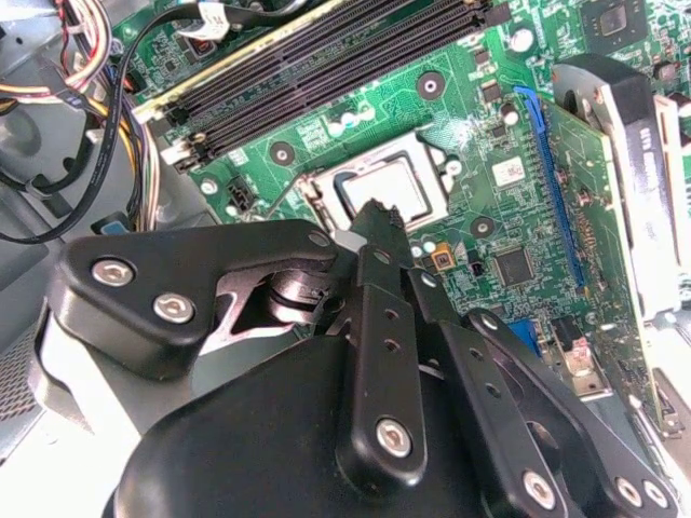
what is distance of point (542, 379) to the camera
0.105 m

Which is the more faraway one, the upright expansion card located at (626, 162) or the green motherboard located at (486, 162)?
The green motherboard

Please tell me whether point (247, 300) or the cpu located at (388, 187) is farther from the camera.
The cpu located at (388, 187)

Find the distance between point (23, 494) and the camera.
0.116 m

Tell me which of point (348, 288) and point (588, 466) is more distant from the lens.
Point (348, 288)

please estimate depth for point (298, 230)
0.114 m

